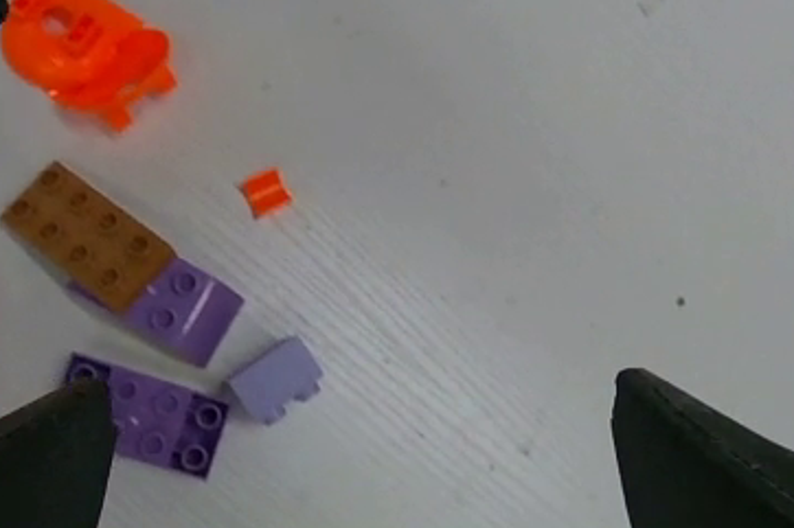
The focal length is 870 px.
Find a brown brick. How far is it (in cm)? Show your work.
Position in the image: (77, 231)
Endpoints: (61, 269), (113, 204)
Size in pixels = sqrt((113 - 61)**2 + (269 - 204)**2) = 83 px
Actual size ~ 3.1 cm
Distance = focal length * actual size / size in pixels = 870 * 3.1 / 83 = 32.5 cm
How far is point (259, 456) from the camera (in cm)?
35.3
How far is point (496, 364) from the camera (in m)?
0.384
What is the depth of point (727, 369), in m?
0.414
